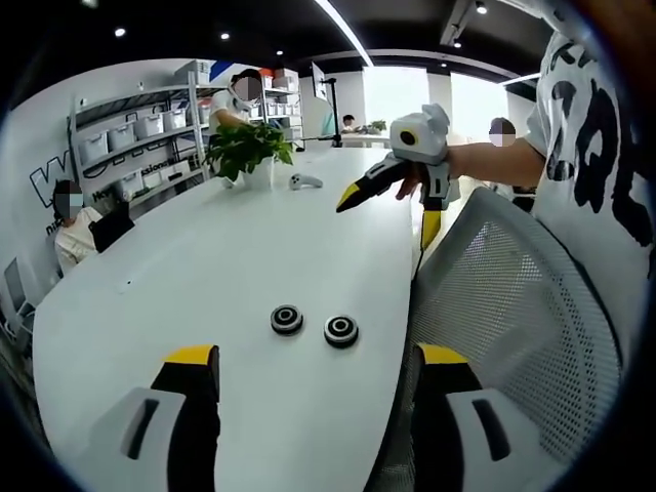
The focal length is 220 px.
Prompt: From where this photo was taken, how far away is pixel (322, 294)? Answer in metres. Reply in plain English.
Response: It's about 0.33 m away.

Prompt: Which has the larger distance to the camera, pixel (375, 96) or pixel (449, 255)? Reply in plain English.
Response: Pixel (375, 96) lies farther out.

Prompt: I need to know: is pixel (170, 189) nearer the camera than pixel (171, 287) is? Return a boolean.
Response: false

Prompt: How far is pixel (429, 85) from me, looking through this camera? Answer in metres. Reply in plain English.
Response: The camera is 3.58 m from pixel (429, 85).

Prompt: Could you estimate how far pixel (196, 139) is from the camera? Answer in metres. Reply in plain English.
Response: Its depth is about 1.93 m.

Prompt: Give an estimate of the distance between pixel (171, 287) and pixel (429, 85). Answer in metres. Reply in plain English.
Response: approx 5.82 m

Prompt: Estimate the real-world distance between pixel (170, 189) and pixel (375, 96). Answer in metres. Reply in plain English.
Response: It comes to 4.73 m.

